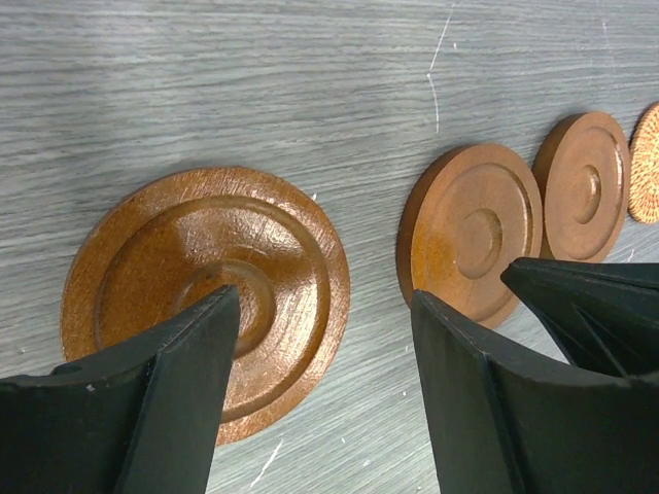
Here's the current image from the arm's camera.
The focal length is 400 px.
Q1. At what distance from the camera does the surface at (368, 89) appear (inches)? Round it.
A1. About 7 in.

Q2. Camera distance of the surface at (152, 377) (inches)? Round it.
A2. I'd say 3 in.

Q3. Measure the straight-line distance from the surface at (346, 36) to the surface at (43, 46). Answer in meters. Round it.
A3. Just about 0.11 m.

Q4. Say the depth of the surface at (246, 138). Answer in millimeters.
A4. 155 mm, roughly.

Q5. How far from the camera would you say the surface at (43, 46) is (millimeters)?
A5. The camera is 119 mm from the surface at (43, 46).

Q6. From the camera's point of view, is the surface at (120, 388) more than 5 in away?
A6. Nope.

